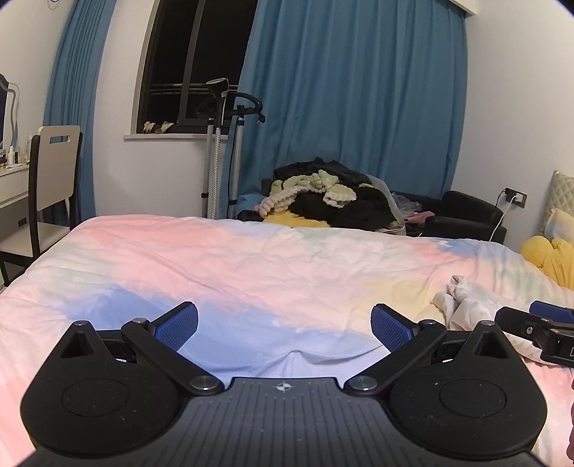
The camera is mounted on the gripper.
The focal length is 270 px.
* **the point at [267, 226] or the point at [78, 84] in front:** the point at [267, 226]
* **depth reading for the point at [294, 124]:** 5.1 ft
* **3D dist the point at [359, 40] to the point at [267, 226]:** 5.0 ft
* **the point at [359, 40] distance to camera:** 4.4 ft
